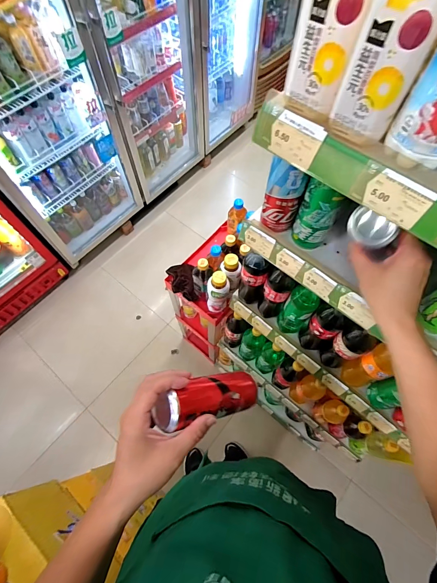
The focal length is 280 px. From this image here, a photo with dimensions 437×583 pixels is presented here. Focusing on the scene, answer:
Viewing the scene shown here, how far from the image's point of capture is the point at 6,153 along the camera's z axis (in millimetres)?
1206

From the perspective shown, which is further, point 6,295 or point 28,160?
point 6,295

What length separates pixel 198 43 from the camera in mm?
1562

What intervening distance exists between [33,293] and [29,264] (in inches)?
6.59

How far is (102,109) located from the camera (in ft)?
4.333

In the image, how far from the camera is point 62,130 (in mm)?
1349

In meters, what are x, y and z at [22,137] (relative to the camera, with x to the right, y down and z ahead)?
(-0.837, -0.656, 1.212)

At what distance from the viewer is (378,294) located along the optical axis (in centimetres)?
36.1

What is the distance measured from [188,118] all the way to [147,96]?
14.98 inches

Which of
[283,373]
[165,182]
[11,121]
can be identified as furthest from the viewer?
[165,182]

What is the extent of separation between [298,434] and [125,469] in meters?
1.203

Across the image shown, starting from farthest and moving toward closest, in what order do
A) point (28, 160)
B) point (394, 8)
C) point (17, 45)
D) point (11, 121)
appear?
point (28, 160), point (11, 121), point (17, 45), point (394, 8)

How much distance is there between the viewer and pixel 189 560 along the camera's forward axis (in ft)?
1.009

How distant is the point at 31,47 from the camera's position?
1.084 metres

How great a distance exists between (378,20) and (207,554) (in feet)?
1.710

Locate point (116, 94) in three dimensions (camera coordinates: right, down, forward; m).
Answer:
(-0.470, -0.913, 1.316)

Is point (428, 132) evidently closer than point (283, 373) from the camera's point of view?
Yes

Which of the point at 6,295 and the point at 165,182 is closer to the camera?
the point at 6,295

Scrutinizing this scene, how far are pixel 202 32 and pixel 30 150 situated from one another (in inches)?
43.95

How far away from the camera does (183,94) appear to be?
1854 mm

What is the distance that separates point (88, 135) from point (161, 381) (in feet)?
5.188

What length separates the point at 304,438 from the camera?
1.303 m

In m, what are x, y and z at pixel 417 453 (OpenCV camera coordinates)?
(0.231, 0.187, 0.329)
